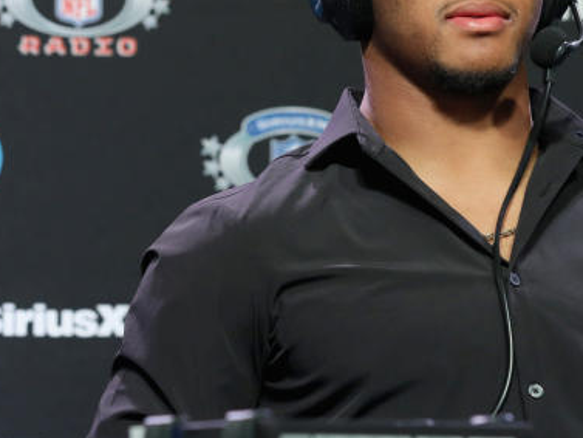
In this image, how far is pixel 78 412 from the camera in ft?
24.8

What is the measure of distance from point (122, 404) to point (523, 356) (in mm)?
527

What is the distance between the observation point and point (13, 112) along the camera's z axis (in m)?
7.65

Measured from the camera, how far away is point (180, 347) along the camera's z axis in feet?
15.1

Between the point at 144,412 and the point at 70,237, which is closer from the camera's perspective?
the point at 144,412

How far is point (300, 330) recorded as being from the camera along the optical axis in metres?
4.64

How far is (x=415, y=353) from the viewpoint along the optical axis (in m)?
4.55

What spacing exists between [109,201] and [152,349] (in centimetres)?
306

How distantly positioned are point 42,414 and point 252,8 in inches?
39.4

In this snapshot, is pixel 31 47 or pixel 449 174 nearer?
pixel 449 174

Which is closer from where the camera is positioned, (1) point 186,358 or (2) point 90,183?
(1) point 186,358

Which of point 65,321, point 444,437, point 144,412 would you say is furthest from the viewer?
point 65,321

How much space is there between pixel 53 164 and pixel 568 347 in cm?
317

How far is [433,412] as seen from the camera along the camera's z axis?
4.53m

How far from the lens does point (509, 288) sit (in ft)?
15.3

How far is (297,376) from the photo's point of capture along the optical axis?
15.3ft

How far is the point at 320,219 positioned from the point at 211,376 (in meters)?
0.35

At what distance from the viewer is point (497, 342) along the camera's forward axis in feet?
15.0

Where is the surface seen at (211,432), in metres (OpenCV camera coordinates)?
(-0.06, 0.16, 2.74)

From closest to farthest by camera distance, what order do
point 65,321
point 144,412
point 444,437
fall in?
point 444,437, point 144,412, point 65,321

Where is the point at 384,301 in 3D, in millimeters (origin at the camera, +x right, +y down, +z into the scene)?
(120, 106, 4624)

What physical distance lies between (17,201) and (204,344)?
3028 mm

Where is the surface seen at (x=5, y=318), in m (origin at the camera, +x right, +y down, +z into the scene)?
(-0.60, 0.21, 7.55)
